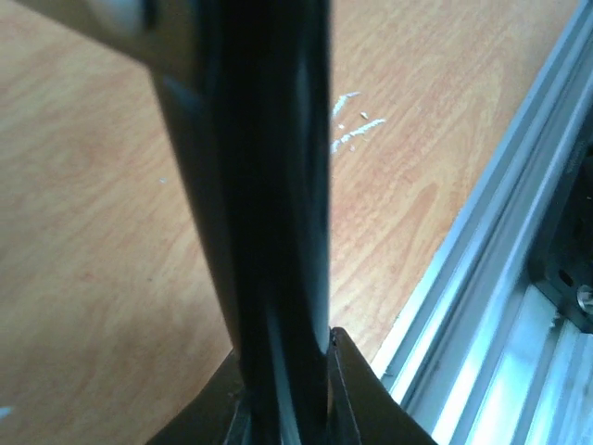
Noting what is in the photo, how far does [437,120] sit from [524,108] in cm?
8.2

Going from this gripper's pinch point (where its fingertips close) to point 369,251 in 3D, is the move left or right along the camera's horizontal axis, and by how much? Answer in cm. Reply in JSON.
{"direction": "right", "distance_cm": 3.4}

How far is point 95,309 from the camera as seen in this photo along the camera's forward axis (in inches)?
4.83

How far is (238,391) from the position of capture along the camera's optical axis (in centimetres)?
6.0

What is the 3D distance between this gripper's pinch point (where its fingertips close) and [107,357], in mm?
69

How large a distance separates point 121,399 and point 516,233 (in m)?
0.210

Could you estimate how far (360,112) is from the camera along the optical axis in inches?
7.35

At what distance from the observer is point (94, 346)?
0.120 metres

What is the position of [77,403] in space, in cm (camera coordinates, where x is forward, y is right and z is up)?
(11.4, -6.9, -5.9)

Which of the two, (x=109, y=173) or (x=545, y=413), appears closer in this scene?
(x=109, y=173)

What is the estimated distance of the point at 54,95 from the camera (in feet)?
0.443

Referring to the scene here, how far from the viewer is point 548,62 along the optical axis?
0.264m

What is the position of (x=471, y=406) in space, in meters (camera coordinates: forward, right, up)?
(0.165, 0.082, -0.086)

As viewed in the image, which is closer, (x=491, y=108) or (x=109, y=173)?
(x=109, y=173)

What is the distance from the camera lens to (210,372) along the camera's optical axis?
13.1 cm

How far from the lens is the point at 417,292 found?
174mm

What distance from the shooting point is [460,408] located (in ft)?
0.535

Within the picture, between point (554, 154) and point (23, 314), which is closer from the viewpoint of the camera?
point (23, 314)

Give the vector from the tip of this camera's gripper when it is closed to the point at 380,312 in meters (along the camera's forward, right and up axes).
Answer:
(0.066, 0.038, -0.008)

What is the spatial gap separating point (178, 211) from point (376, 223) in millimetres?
90

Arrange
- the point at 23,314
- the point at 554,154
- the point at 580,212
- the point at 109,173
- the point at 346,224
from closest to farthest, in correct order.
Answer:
the point at 23,314 < the point at 109,173 < the point at 346,224 < the point at 580,212 < the point at 554,154

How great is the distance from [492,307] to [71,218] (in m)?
0.195

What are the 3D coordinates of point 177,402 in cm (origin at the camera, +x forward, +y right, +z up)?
(12.4, -4.0, -6.3)

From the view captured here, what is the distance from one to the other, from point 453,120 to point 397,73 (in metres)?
0.043

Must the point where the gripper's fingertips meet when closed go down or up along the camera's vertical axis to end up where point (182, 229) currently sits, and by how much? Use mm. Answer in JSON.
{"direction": "up", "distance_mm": 30}

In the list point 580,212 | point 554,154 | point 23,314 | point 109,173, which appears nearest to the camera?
point 23,314

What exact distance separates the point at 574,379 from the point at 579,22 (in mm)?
284
